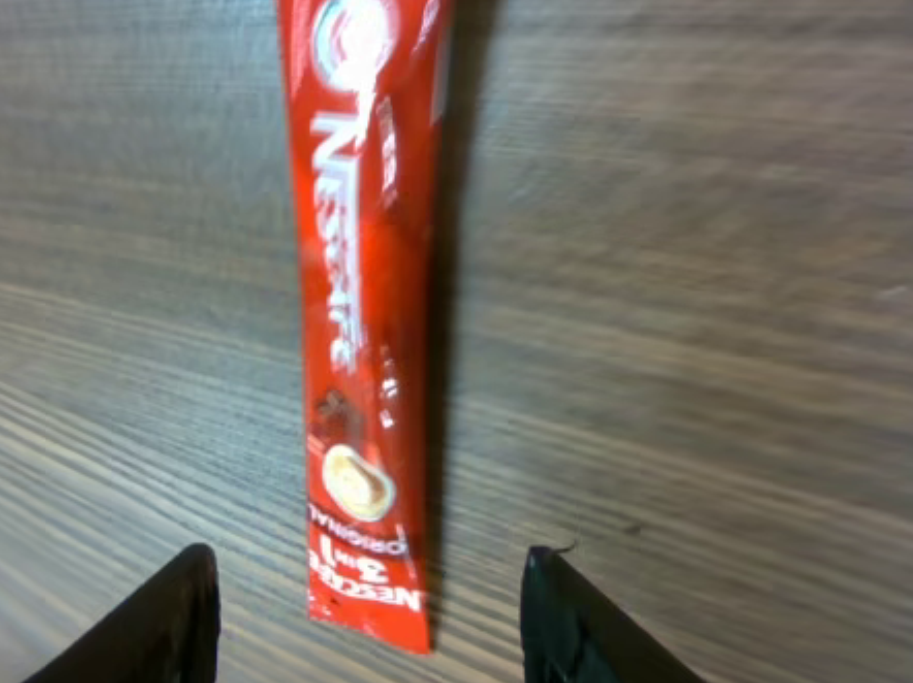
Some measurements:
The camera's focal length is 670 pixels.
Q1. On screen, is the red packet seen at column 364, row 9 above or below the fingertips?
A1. Above.

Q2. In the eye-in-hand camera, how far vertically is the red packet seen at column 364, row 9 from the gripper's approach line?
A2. 0.074 meters up.

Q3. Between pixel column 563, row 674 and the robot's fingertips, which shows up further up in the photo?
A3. The robot's fingertips.

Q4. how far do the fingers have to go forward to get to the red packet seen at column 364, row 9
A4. 0.041 meters.

